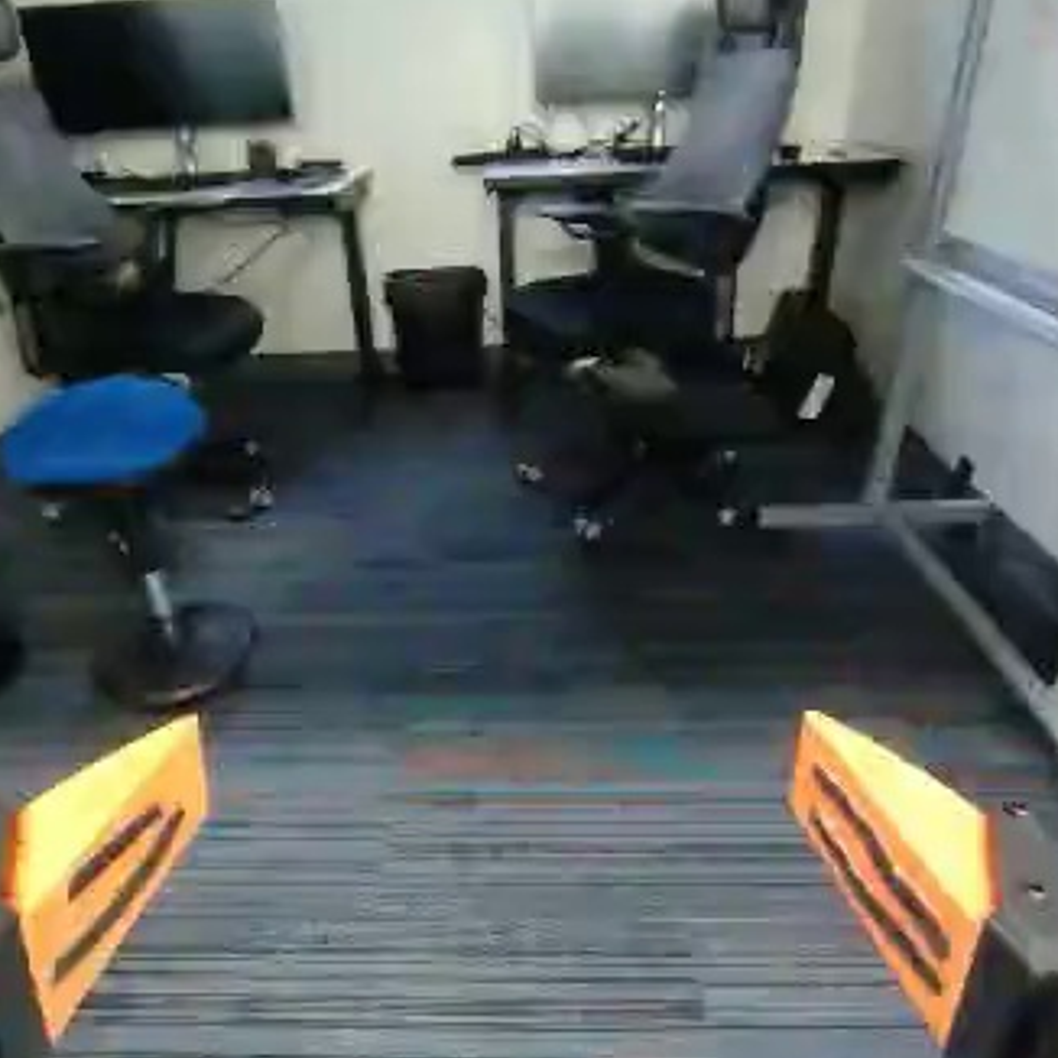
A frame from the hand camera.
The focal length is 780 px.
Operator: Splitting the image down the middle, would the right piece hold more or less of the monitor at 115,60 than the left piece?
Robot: less
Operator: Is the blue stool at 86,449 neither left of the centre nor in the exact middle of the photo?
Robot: no
